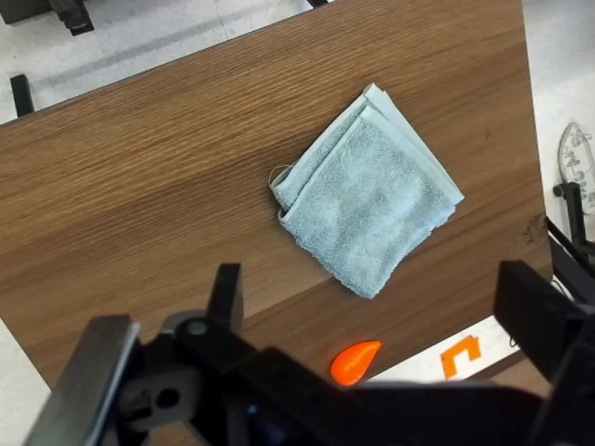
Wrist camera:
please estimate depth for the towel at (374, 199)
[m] 0.534
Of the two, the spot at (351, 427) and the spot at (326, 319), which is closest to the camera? spot at (351, 427)
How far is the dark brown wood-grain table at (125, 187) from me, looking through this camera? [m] 0.465
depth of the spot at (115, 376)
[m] 0.094
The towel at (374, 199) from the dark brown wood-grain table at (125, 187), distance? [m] 0.265
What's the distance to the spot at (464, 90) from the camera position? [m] 0.534
